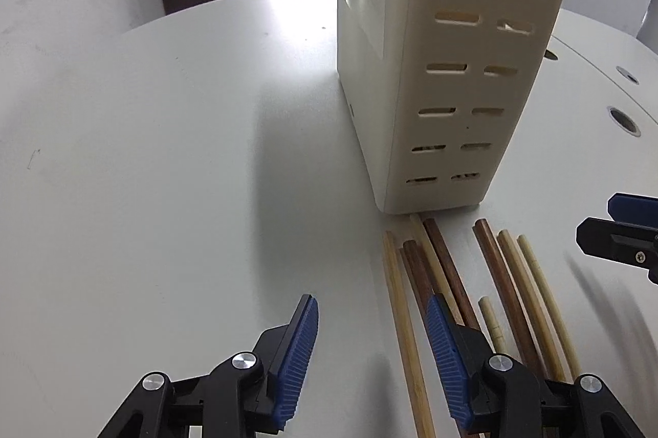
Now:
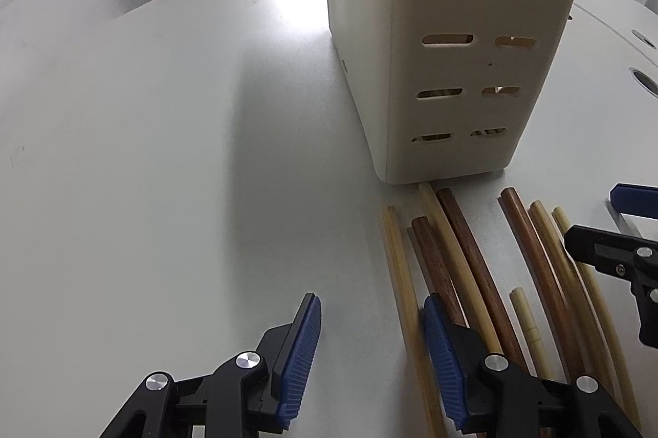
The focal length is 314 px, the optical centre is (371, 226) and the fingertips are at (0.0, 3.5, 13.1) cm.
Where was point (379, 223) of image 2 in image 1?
[377, 246]
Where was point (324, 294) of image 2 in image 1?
[321, 299]
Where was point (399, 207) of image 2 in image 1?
[394, 232]
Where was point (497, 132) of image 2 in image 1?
[474, 175]
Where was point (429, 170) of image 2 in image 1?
[418, 203]
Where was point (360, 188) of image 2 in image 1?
[360, 217]
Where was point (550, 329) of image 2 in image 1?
[514, 340]
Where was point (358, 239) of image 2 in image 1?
[359, 258]
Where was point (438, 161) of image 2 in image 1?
[425, 198]
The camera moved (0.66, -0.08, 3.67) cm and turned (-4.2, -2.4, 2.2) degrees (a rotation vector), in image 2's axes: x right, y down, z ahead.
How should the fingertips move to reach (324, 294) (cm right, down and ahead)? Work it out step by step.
In image 1: (321, 299)
Lens distortion: small
Corrected for the turn = (321, 299) rotated by (4.2, 2.4, -2.2) degrees = (337, 276)
Shift in y = 276 - 294 = -18 px
Pixels from centre = 276 - 226 = 50 px
Depth = (focal length · move down - pixels from centre · move ahead) / shift = (314 · (-0.08) - 50 · 3.67) / (-18) = (-25.12 - 183.5) / (-18) = -208.62 / (-18) = 11.6 cm
Right of the camera = (x - centre x) · depth / focal length = (324 - 371) · 11.6 / 314 = -1.7 cm
Down from the camera = (y - centre y) · depth / focal length = (294 - 226) · 11.6 / 314 = 2.5 cm
From the fingertips = (right, down, depth) - fingertips = (-1.7, 2.5, 11.6) - (0.0, 3.5, 13.1) = (-1.7, -1.0, -1.5) cm
Between the fingers? maybe
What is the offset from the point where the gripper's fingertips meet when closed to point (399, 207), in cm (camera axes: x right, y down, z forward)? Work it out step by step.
In image 1: (394, 232)
Lens distortion: small
Corrected for the turn = (394, 232) rotated by (4.2, 2.4, -2.2) degrees = (407, 208)
Shift in x = 407 - 399 = 8 px, too small to triangulate
Depth ≈ 14.3 cm
Right of the camera = (x - centre x) · depth / focal length = (399 - 371) · 14.3 / 314 = 1.3 cm
Down from the camera = (y - centre y) · depth / focal length = (207 - 226) · 14.3 / 314 = -0.9 cm
From the fingertips = (right, down, depth) - fingertips = (1.3, -0.9, 14.3) - (0.0, 3.5, 13.1) = (1.3, -4.4, 1.2) cm
Between the fingers? no
